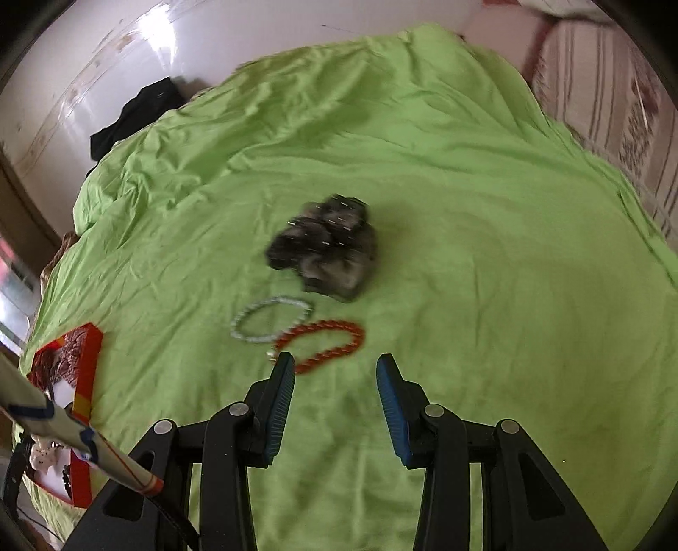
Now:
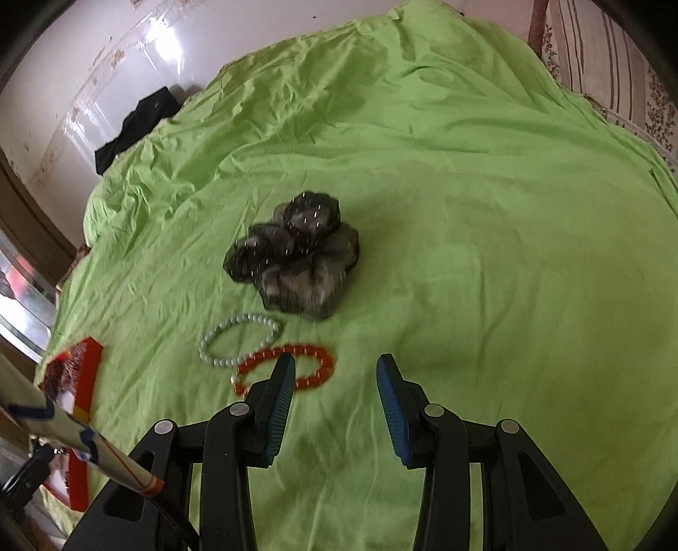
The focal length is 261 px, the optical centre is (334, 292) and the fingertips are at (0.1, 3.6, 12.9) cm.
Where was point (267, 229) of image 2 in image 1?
[307, 223]
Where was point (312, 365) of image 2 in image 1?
[345, 337]
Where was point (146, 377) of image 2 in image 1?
[167, 359]
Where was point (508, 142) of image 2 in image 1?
[497, 166]
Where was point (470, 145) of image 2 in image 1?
[464, 165]
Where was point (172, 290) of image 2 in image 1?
[189, 276]
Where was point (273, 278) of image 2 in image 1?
[314, 265]
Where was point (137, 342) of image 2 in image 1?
[150, 326]
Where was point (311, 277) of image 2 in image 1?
[344, 266]
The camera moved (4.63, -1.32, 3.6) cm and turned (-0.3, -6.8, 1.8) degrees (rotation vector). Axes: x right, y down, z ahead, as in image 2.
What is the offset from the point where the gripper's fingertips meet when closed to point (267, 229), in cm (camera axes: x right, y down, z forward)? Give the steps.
In image 1: (307, 223)
Lens distortion: small
Without the rotation = (307, 223) rotated by (0.3, 6.8, -1.8) degrees = (336, 222)
Parallax in x = 336 - 267 = 69 px
Pixels from centre = 336 - 334 = 2 px
Depth = (focal length * move right - pixels from centre * move ahead) / parallax = (261 * 4.63 - 2 * 3.6) / 69 = (1208.43 - 7.2) / 69 = 1201.23 / 69 = 17.4 cm
Right of the camera: about -4.7 cm
Down from the camera: about -4.4 cm
Offset = (right, down, depth) - fingertips = (-4.7, -4.4, 17.4) - (0.1, 3.6, 12.9) = (-4.8, -8.0, 4.5) cm
Is that point where the fingertips would close? no
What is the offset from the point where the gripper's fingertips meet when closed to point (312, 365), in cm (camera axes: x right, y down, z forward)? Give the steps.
In image 1: (345, 337)
Lens distortion: small
Without the rotation = (345, 337) rotated by (0.3, 6.8, -1.8) degrees = (378, 335)
Parallax in x = 378 - 312 = 66 px
Pixels from centre = 378 - 334 = 44 px
Depth = (focal length * move right - pixels from centre * move ahead) / parallax = (261 * 4.63 - 44 * 3.6) / 66 = (1208.43 - 158.4) / 66 = 1050.03 / 66 = 15.9 cm
Right of the camera: about -1.4 cm
Down from the camera: about 4.6 cm
Offset = (right, down, depth) - fingertips = (-1.4, 4.6, 15.9) - (0.1, 3.6, 12.9) = (-1.5, 1.0, 3.0) cm
Is that point where the fingertips would close? no
